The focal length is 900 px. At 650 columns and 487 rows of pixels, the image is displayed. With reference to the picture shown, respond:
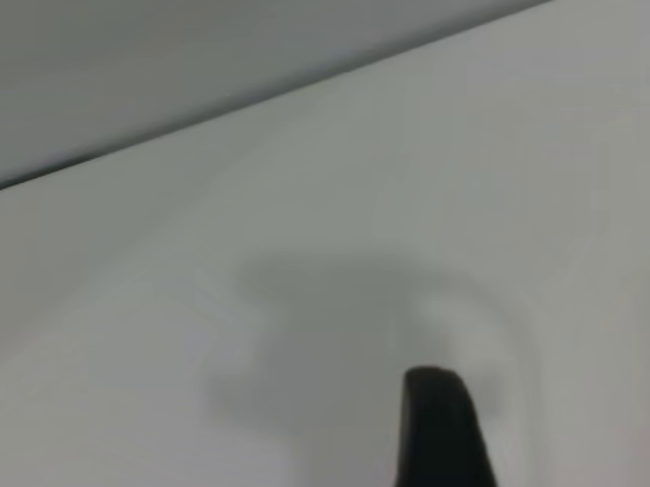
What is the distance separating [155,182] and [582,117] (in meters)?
0.26

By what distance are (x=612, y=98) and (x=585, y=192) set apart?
60 mm

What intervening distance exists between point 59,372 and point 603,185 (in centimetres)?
34.6

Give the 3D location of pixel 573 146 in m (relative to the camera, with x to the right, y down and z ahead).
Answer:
(0.148, -0.058, 0.549)

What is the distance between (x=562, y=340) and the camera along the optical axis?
1.734 ft

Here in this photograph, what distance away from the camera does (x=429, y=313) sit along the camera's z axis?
0.54 metres

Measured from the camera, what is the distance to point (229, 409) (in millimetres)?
539

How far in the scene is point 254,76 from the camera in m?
0.58

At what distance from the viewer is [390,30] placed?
0.57 metres

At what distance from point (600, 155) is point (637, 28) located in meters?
0.08

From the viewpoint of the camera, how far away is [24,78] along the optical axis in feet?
1.64

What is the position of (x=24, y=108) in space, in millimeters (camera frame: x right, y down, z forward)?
(-178, -80, 531)

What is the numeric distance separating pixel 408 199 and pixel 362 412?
13.0 cm

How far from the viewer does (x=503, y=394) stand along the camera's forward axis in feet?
1.73

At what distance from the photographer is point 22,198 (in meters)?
0.57

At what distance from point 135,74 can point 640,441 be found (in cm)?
35.5

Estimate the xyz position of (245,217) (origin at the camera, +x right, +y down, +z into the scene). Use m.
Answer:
(-0.049, -0.016, 0.559)

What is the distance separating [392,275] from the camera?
54.6 centimetres
